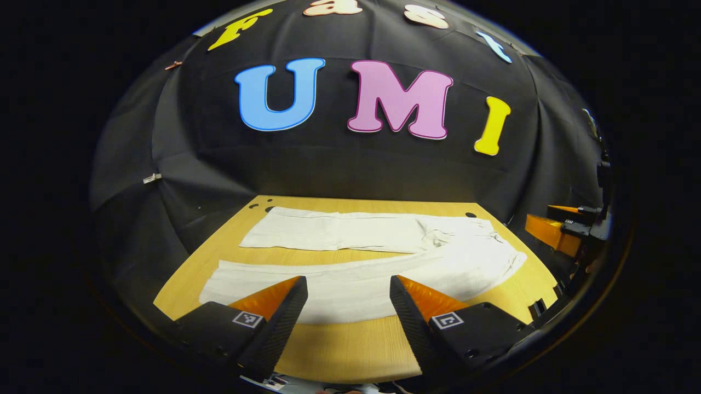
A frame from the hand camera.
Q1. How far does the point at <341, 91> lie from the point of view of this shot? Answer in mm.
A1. 430

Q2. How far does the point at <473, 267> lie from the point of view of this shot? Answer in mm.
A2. 344

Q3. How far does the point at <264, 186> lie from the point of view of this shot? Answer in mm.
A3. 637

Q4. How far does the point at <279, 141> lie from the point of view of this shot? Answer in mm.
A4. 522

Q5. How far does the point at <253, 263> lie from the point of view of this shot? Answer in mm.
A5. 349

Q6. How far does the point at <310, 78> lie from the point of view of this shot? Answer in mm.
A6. 395

